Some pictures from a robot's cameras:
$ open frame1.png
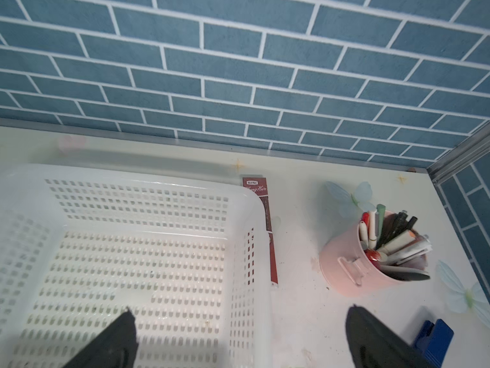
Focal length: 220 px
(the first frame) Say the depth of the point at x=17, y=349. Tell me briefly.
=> Close to 25.3 cm.
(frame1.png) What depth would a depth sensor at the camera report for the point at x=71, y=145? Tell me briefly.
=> That's 44.0 cm.
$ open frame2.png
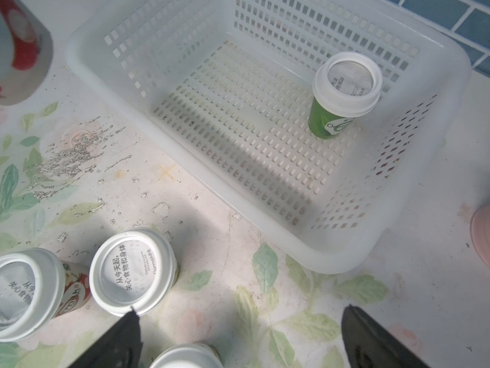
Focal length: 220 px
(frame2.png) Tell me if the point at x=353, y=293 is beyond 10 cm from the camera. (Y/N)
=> Y
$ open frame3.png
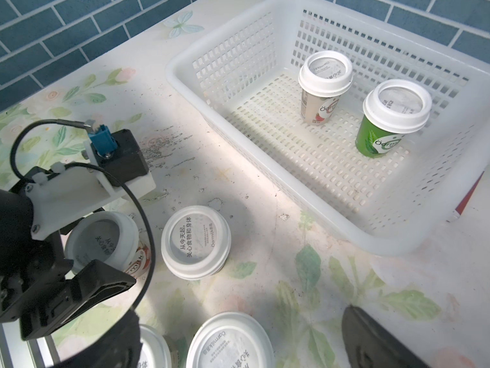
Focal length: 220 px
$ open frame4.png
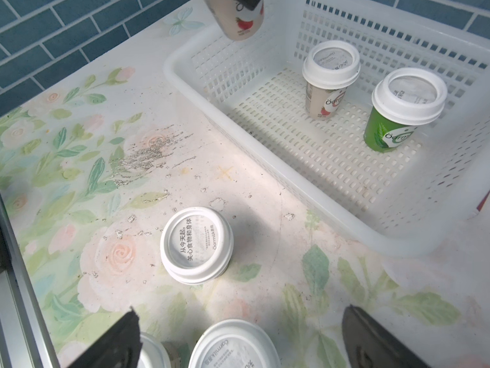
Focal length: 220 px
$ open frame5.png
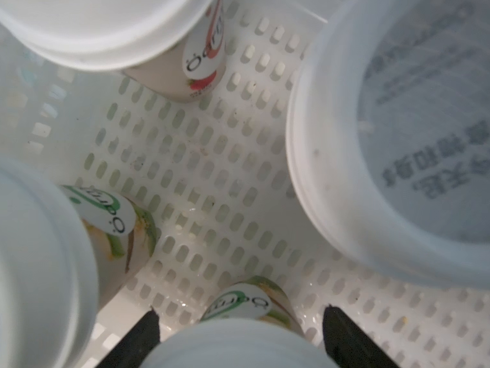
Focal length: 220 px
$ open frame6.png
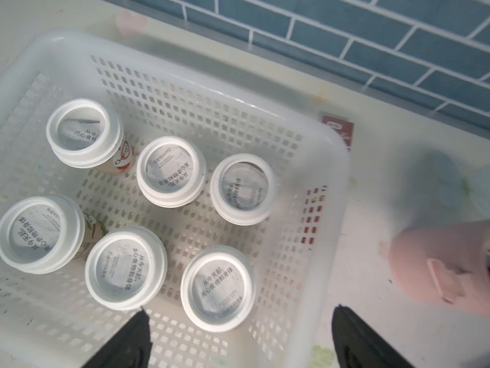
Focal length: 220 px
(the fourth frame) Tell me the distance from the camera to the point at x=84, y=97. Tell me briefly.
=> Maybe 44.7 cm.
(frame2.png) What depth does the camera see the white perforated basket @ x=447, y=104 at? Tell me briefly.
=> Roughly 20.8 cm.
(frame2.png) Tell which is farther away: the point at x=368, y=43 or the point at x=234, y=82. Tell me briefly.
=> The point at x=234, y=82, by depth.
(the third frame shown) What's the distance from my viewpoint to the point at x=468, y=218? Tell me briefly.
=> About 28.7 cm from the camera.
